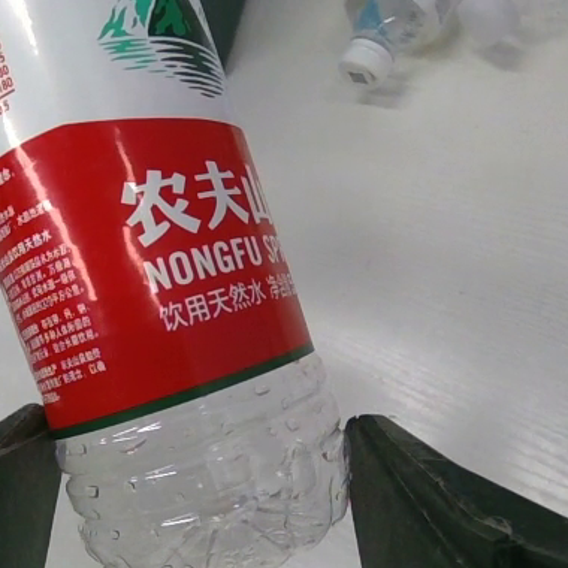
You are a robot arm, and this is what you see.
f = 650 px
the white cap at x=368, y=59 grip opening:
0.03 meters.
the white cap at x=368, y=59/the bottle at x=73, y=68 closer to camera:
The bottle.
